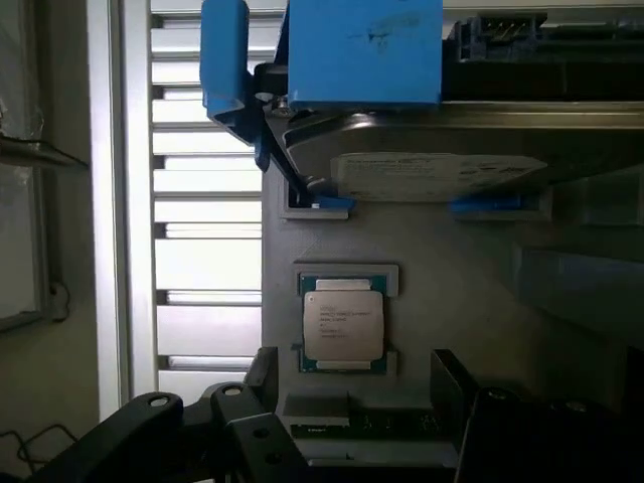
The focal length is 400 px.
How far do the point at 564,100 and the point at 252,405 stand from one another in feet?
0.303

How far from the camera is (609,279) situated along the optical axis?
0.469 feet

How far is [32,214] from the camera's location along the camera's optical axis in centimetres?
96.3

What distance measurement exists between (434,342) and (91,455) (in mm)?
183

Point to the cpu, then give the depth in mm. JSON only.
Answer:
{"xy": [343, 329], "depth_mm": 209}

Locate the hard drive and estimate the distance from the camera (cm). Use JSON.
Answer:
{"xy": [433, 165], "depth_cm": 11.3}

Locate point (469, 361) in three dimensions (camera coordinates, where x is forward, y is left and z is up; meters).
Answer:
(0.221, -0.083, -0.065)

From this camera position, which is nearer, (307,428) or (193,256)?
(307,428)

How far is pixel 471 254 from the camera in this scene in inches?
8.60

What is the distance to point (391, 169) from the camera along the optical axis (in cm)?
12.1

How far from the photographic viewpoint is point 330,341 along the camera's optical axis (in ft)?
0.688

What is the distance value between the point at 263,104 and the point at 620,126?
0.068 meters

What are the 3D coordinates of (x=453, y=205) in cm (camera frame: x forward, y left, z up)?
(21.4, -7.2, 2.2)

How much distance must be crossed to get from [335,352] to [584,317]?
0.115m

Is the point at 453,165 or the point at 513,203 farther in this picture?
the point at 513,203

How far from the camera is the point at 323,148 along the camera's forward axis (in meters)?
0.094

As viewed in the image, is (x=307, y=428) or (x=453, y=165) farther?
(x=307, y=428)

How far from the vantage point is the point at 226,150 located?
0.228 metres

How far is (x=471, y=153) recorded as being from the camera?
9.8 centimetres
